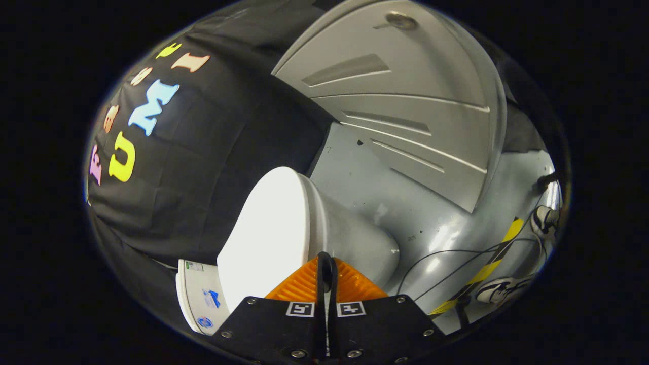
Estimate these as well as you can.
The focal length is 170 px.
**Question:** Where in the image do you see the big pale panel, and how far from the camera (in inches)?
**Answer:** column 400, row 111, 7.1 inches

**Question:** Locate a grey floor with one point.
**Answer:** column 431, row 223

